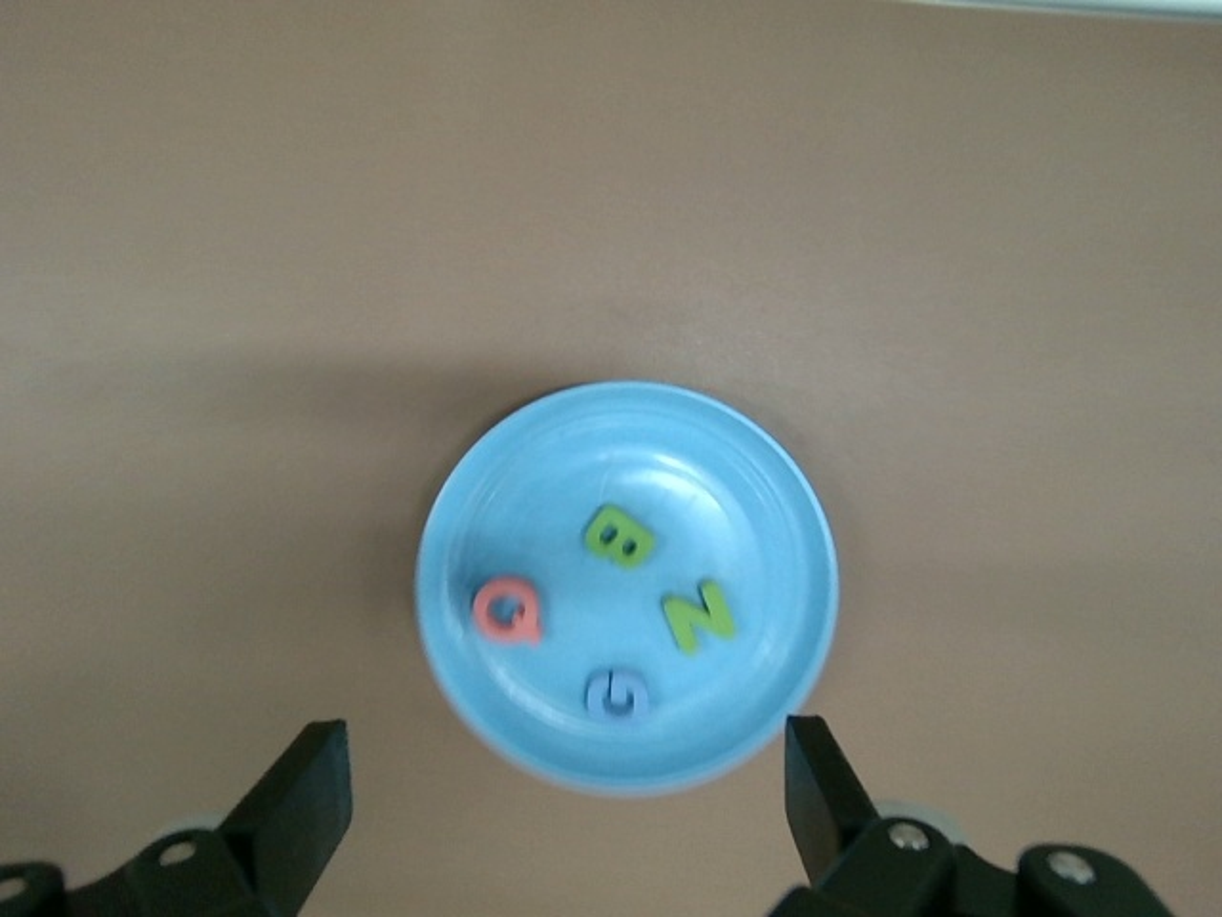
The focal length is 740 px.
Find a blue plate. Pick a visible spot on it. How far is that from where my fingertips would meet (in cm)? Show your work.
Where the fingertips would meet: pixel (566, 730), depth ≈ 16.4 cm
Blue plate: pixel (625, 568), depth ≈ 36.8 cm
Ahead = object depth - fingertip depth = 36.8 - 16.4 = 20.4 cm
Right of the fingertips ≈ 1.6 cm
Down from the fingertips ≈ -0.7 cm
Total distance = √(ahead² + right² + down²) = √(20.4² + 1.6² + (-0.7)²) = 20.5 cm
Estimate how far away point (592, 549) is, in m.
0.362
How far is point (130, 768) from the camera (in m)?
0.382
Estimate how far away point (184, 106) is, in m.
0.351
